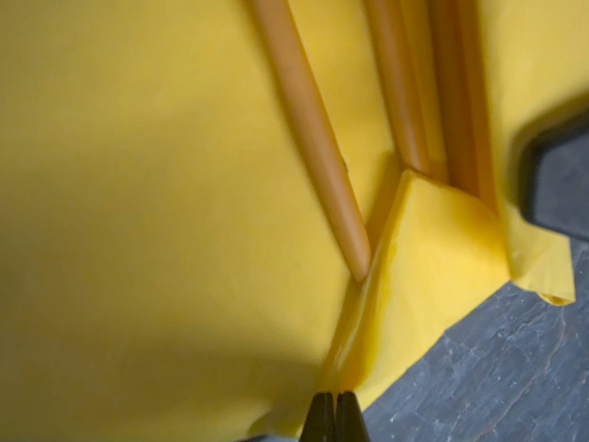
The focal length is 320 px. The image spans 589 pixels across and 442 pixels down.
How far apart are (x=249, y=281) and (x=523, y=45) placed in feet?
0.243

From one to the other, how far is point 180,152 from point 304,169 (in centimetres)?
2.9

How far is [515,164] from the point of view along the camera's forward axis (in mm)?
58

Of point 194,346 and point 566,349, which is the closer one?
point 194,346

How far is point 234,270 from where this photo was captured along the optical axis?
83 mm

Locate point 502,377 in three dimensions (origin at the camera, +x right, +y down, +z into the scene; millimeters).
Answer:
(97, 68, 136)

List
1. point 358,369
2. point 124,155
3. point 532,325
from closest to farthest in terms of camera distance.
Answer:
point 124,155 < point 358,369 < point 532,325

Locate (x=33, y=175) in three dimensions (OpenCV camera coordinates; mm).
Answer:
(-50, -8, 69)

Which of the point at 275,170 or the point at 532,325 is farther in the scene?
the point at 532,325

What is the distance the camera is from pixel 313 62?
0.079m

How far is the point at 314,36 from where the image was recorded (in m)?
0.078

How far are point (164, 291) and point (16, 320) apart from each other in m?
0.027

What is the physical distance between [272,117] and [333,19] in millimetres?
27

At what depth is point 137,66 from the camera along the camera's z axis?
7.0cm

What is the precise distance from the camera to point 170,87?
0.072 meters

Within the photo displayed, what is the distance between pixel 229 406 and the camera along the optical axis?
0.294 feet

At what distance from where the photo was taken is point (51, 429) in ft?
0.254

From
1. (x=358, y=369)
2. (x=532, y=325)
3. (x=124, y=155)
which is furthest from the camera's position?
(x=532, y=325)

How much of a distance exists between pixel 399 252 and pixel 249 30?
66 millimetres

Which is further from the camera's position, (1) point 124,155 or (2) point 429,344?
(2) point 429,344

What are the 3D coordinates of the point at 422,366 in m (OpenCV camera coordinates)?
(0.049, 0.052, 0.116)

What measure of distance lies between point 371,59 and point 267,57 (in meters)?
0.028

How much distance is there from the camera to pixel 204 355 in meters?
0.085
